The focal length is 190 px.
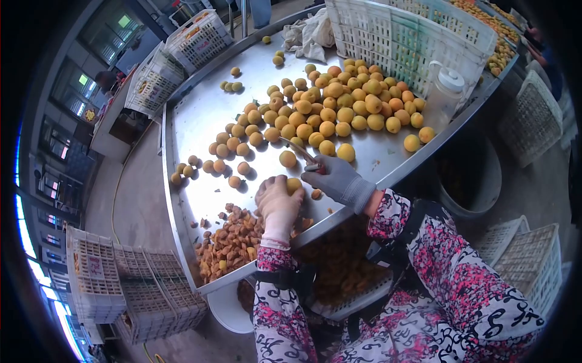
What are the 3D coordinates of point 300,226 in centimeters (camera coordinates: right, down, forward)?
(0.0, 10.4, 42.4)

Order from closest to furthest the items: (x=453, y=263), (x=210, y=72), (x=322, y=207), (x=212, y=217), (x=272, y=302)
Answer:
(x=453, y=263) < (x=272, y=302) < (x=322, y=207) < (x=212, y=217) < (x=210, y=72)

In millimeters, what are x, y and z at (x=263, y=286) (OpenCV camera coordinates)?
(-66, 184, 285)

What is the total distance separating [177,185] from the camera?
568mm

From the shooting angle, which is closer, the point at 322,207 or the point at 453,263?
the point at 453,263

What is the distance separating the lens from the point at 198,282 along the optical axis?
43.1 centimetres

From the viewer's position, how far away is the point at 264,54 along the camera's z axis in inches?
28.41

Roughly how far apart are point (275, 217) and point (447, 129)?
0.469 meters

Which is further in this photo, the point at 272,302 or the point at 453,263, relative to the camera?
the point at 272,302

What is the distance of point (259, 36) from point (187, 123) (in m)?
0.629

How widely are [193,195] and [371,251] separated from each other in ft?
1.895

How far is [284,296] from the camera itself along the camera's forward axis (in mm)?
279

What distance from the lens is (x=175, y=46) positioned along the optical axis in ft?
1.936

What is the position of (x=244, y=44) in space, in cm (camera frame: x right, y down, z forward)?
(-31.6, -77.8, 79.4)

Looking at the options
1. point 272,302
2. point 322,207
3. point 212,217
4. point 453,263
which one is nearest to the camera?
point 453,263

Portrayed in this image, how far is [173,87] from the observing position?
0.793m

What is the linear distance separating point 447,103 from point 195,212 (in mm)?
793

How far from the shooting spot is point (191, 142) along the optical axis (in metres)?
0.649

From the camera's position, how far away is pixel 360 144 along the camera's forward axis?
46.9cm

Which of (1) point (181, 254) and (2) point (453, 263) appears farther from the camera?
(1) point (181, 254)

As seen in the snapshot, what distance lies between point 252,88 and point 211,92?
0.229m

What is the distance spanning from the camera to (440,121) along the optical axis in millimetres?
391

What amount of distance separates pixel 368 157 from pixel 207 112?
660mm
